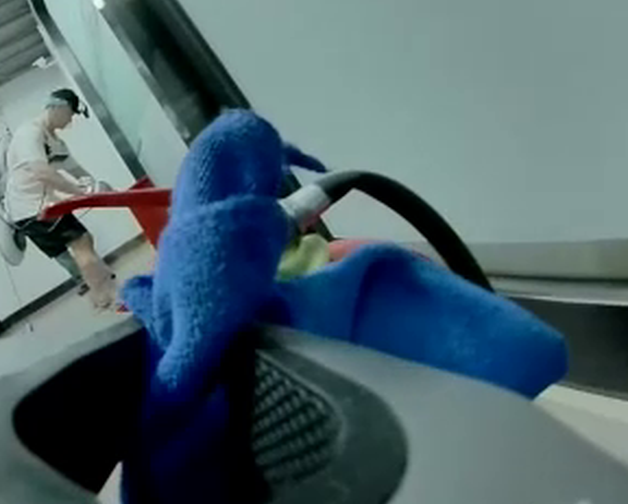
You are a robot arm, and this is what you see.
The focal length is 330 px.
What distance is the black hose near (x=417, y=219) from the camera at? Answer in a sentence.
The camera is separated from the black hose near (x=417, y=219) by 0.169 metres.
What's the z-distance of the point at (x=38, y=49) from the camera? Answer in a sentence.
The distance between the lens and the point at (x=38, y=49) is 2.825 metres.
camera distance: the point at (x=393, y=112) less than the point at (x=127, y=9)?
yes
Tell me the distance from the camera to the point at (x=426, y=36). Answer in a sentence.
The camera depth at the point at (x=426, y=36) is 0.278 metres.
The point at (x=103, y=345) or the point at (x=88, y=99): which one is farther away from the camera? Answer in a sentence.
Comparing the point at (x=88, y=99) and the point at (x=103, y=345), the more distant object is the point at (x=88, y=99).
